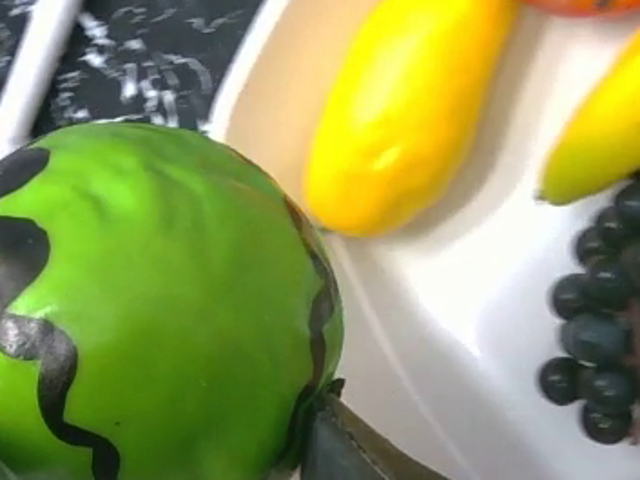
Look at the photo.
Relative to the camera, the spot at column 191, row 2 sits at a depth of 0.453 m.
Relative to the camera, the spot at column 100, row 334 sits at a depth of 0.109 m.
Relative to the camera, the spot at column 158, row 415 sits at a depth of 0.113 m.
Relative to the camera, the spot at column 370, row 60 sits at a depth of 0.331 m.
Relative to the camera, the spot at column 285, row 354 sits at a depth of 0.127 m.
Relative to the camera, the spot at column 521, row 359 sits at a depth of 0.351 m.
